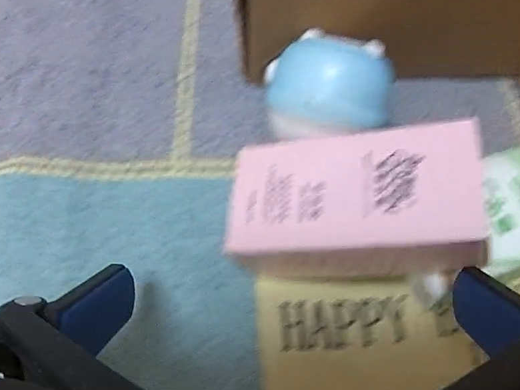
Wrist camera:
Operator: Using clock directions with 12 straight ahead, is the pink carton at pixel (x=393, y=202) nearer 9 o'clock or 3 o'clock for someone behind the camera facing the same way?
Robot: 3 o'clock
Operator: Suppose you stand behind the camera facing the same way. Which shoulder, right or left, is the pink carton at pixel (x=393, y=202) farther from?
Robot: left
